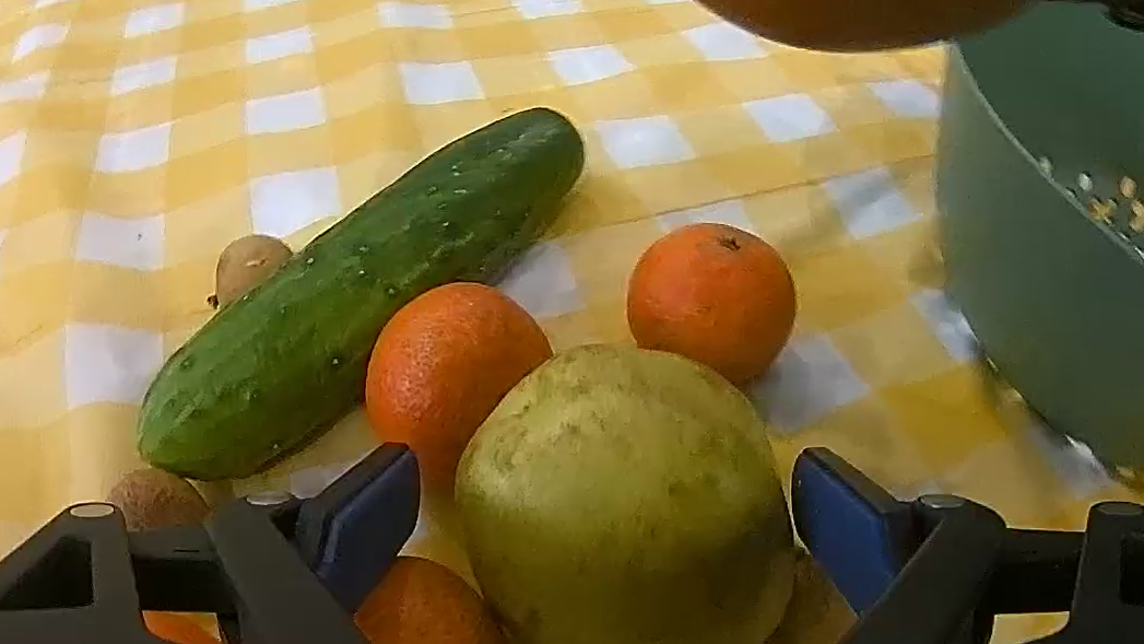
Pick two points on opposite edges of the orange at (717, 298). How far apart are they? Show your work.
Real size ≈ 4.4 cm
Edges: (635, 266), (791, 327)
Size in pixels = √((791 − 635)² + (327 − 266)²) = 168 px
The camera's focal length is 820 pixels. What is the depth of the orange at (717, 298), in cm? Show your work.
Distance from the camera = focal length × real size / size in pixels = 820 × 4.4 / 168 = 21.5 cm
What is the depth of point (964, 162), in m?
0.197
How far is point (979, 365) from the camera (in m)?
0.226
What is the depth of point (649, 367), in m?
0.146
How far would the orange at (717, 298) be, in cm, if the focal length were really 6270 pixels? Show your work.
Distance from the camera = focal length × real size / size in pixels = 6270 × 4.4 / 168 = 164.2 cm
